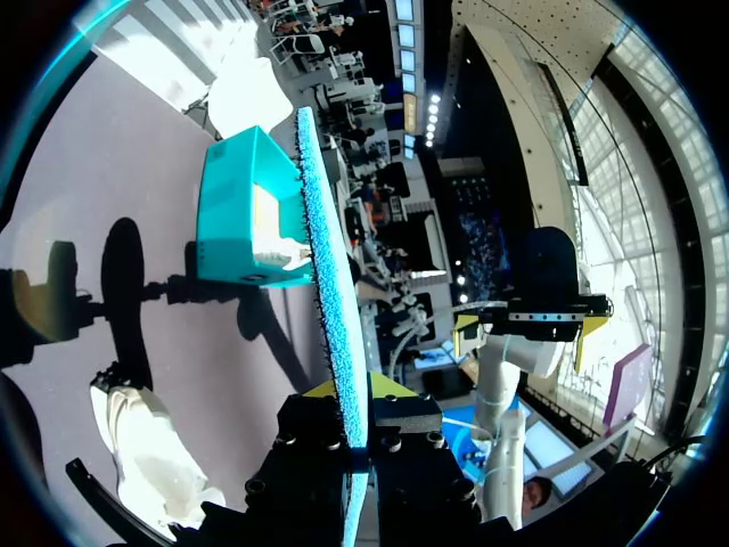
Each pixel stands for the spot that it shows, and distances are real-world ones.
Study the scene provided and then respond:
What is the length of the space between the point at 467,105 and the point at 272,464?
8.079m

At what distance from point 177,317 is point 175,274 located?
0.240 ft

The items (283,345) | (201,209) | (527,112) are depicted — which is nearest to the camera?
(201,209)

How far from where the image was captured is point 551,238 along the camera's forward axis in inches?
6.78

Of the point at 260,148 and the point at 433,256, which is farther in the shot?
the point at 433,256

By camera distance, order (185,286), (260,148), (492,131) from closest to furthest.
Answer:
(185,286)
(260,148)
(492,131)

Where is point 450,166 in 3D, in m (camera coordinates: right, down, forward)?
(2.591, -3.283, 6.206)

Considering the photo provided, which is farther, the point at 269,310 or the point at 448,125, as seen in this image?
the point at 448,125

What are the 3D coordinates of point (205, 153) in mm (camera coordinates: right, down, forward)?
(-346, -278, 397)

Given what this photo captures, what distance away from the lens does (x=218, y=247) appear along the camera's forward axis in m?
0.366

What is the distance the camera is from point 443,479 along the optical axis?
0.152 feet

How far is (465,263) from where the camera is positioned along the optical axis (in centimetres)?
598.8

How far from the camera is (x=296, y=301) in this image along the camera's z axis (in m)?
0.813

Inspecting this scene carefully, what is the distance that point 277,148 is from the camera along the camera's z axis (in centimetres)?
47.6

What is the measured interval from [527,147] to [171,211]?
665.4 centimetres

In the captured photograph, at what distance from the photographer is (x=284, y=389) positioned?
1.997 feet

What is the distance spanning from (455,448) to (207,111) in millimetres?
2491

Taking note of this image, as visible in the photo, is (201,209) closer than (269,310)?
Yes

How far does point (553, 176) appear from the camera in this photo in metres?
3.874

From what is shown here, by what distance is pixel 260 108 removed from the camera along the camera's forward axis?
1.074 metres

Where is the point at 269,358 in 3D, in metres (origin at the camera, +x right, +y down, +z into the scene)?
(-0.242, 0.208, 0.574)

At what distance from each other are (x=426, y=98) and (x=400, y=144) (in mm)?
1696

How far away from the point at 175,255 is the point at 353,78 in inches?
241.82
